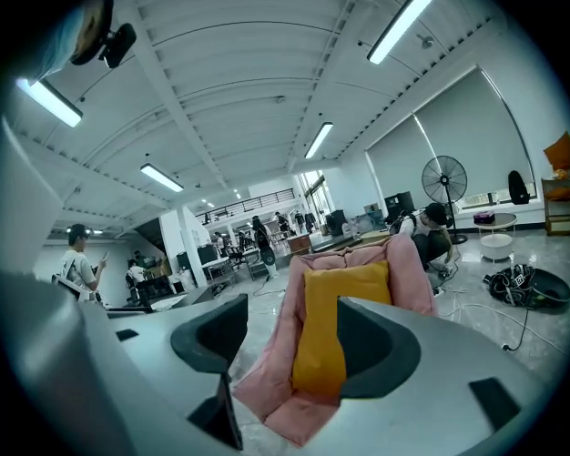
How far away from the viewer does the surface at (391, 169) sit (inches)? 110.2 in, roughly.
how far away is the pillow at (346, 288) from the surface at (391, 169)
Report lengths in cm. Roughly 379.9 cm in a straight line.
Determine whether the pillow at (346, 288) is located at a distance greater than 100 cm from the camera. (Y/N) N
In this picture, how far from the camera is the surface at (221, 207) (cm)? Around 503.6 cm.
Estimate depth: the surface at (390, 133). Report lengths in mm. The depth is 2460 mm.
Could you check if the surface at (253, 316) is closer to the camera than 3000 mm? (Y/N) Y
